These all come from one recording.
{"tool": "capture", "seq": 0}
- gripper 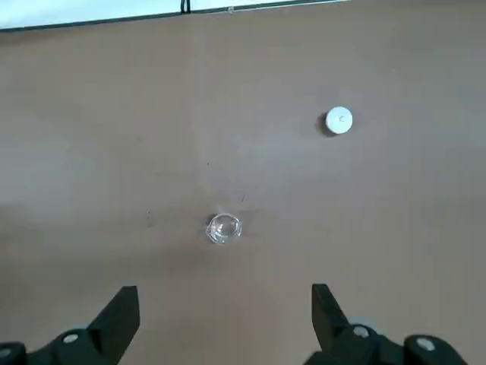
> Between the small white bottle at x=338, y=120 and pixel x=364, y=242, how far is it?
About 25.5 cm.
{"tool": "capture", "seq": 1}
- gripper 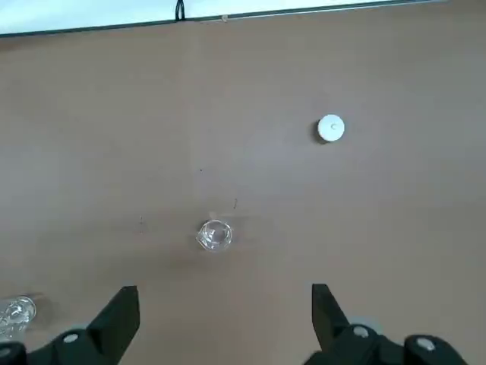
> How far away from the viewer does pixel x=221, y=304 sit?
About 60.7 cm.
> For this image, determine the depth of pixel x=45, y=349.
About 9.7 cm.
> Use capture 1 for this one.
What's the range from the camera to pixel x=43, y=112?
About 59.3 cm.
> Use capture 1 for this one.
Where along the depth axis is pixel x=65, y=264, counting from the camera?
About 60.0 cm.
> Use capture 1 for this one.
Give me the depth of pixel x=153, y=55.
About 59.5 cm.
